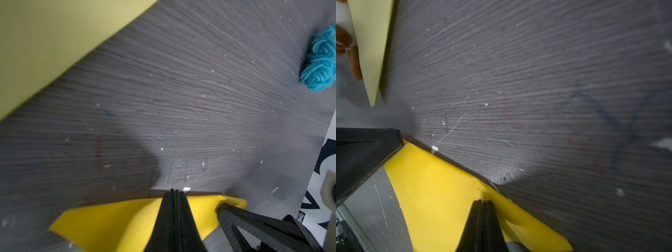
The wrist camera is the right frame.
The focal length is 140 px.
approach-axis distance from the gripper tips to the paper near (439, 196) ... 2 centimetres
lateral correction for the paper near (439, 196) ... Left
